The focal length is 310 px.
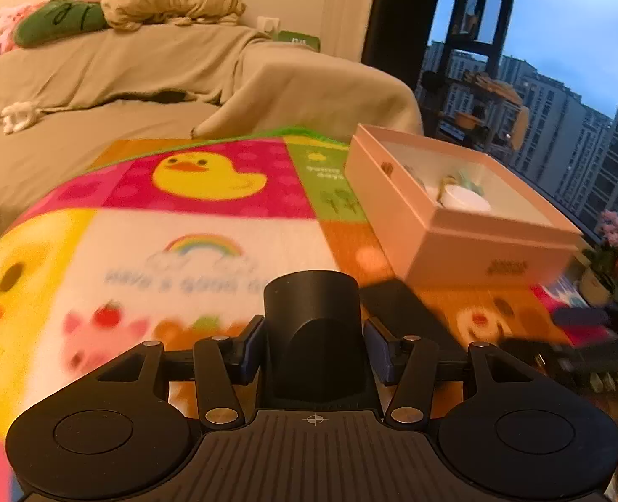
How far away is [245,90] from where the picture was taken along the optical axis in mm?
399

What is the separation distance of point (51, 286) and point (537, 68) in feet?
9.456

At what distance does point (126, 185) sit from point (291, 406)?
26.3cm

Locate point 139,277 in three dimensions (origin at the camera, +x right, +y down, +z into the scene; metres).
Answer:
(-0.109, 0.017, 0.180)

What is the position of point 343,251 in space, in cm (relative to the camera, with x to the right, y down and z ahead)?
(2.7, 0.0, 24.6)

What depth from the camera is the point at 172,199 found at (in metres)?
0.263

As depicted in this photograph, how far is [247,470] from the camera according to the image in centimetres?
4.5

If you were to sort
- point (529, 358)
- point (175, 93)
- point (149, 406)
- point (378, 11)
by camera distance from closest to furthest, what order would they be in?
point (149, 406)
point (529, 358)
point (378, 11)
point (175, 93)

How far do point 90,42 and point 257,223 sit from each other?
3.365 feet

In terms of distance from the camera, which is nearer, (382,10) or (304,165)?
(304,165)

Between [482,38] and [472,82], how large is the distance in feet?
2.299

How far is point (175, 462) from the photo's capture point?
4.4 centimetres

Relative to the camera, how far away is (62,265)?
17.0 centimetres

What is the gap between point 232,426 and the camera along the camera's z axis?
58mm

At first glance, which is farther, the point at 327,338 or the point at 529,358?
the point at 529,358

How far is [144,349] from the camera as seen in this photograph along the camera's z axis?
0.280ft

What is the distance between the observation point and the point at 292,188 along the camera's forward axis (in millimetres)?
320

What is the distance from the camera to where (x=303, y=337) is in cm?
11.8

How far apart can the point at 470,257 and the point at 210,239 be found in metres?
0.194

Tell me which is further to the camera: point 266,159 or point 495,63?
point 495,63

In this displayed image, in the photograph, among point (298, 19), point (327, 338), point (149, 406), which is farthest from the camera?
point (298, 19)

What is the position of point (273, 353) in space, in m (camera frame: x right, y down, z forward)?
(-0.014, 0.041, 0.121)

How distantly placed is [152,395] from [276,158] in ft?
1.151
